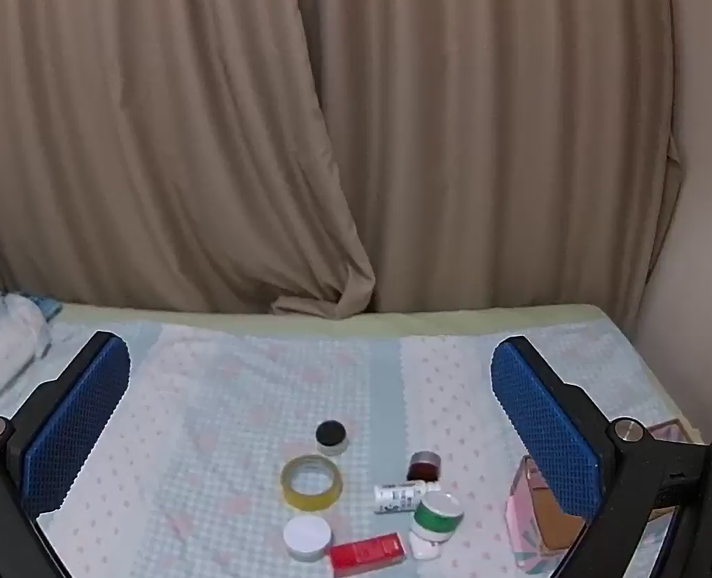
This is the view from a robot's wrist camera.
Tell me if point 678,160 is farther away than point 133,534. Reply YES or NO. YES
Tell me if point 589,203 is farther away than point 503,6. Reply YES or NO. YES
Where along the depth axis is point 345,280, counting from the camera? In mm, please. 1058 millimeters
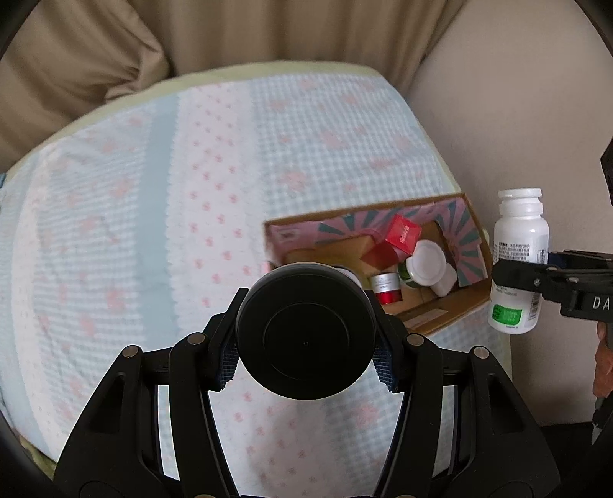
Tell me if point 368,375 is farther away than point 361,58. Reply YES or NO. NO
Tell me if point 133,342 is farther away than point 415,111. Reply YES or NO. NO
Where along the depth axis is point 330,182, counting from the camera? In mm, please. 386 millimeters
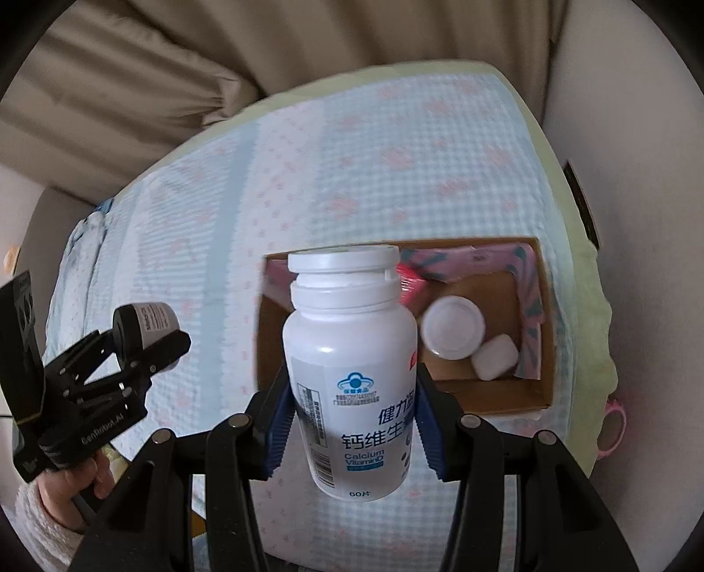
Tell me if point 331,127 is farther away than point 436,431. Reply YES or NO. YES
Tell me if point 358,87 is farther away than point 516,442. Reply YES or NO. YES
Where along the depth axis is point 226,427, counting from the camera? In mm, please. 71 millimeters
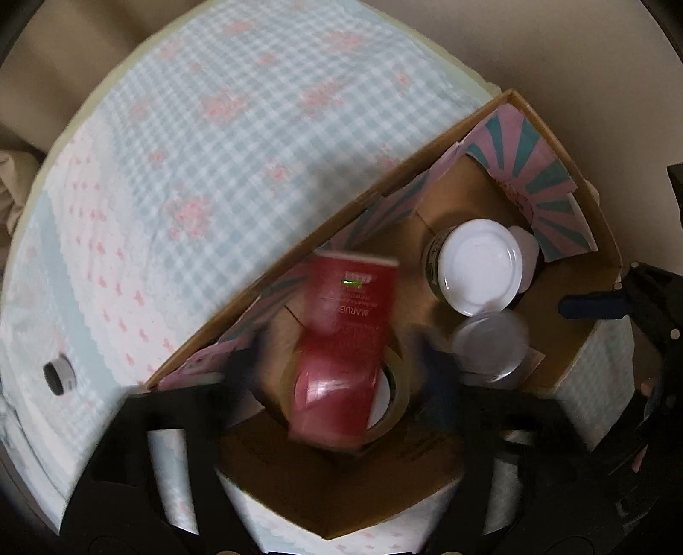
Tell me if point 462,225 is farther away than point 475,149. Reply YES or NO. NO
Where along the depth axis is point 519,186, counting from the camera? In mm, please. 173 millimeters
